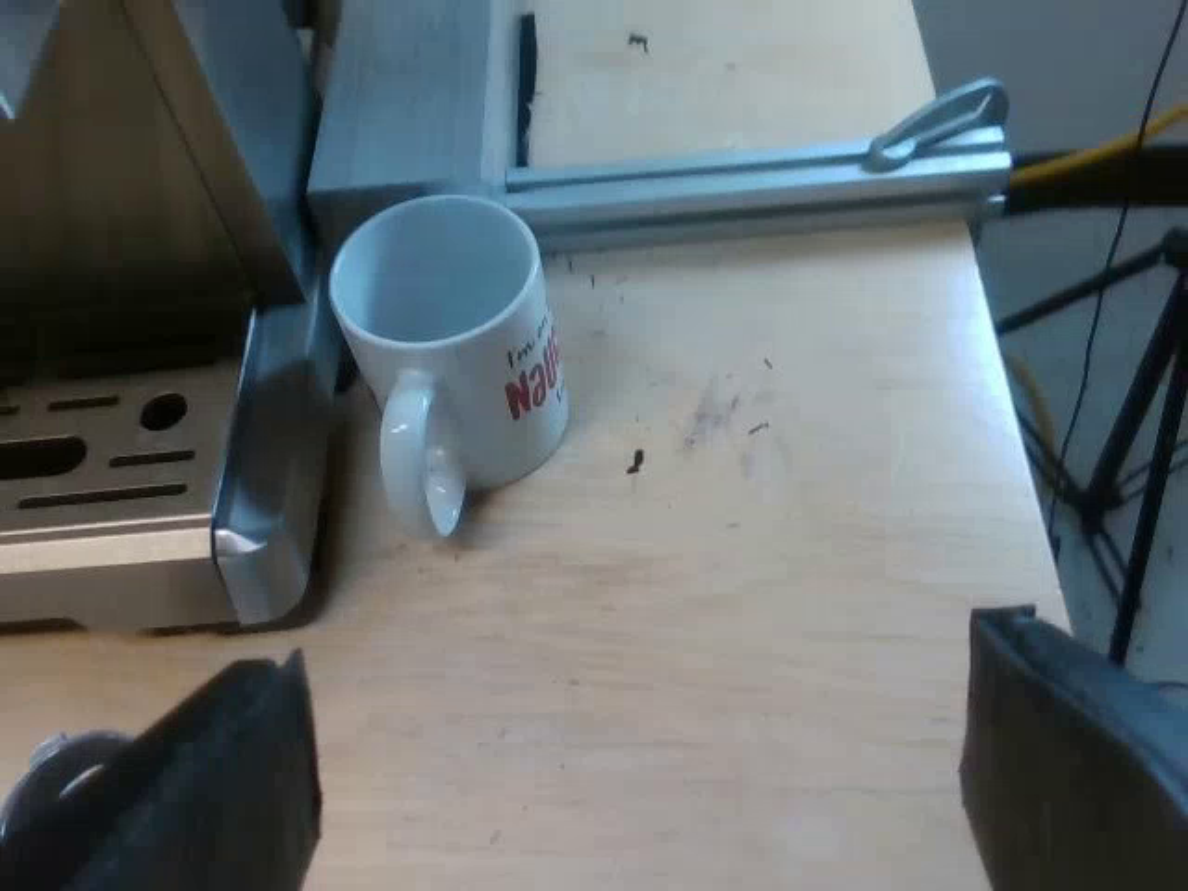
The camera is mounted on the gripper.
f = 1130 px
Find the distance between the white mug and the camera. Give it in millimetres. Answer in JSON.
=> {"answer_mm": 414}
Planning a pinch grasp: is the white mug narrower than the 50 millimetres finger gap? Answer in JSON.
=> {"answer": false}
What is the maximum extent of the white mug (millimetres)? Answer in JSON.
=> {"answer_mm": 122}
